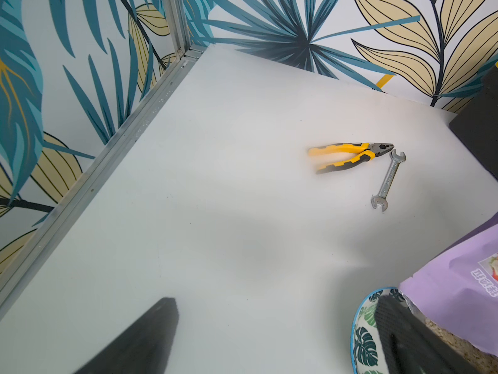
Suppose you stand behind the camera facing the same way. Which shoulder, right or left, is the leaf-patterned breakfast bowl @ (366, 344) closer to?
right
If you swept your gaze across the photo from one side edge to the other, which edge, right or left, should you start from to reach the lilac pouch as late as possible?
left
